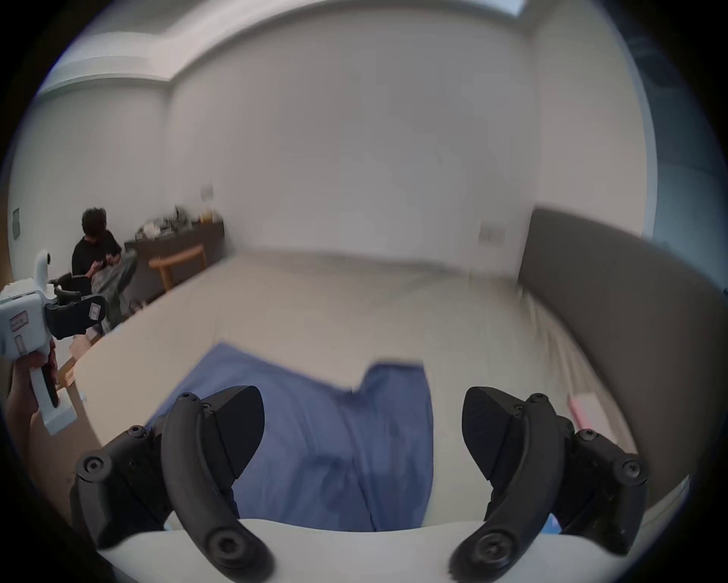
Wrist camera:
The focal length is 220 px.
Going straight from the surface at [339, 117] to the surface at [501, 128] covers 992 millimetres.
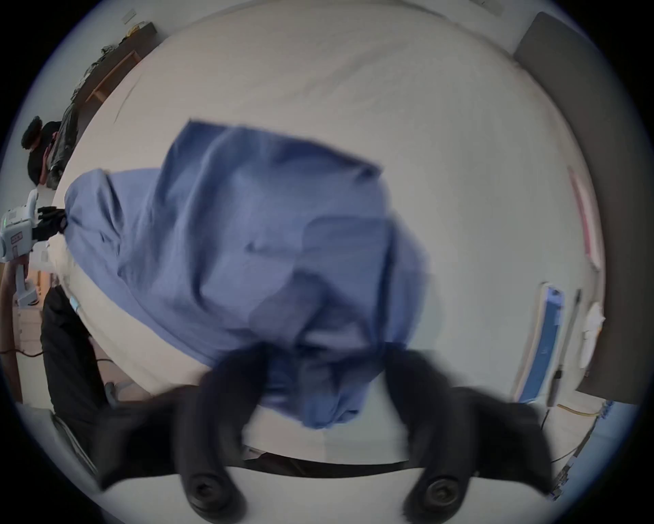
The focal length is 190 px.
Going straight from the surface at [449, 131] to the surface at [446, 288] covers 159 millimetres.
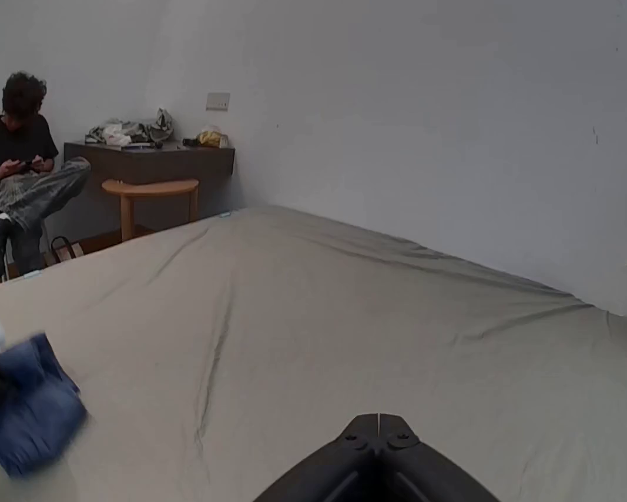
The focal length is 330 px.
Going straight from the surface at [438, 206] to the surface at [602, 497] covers 1158 millimetres.
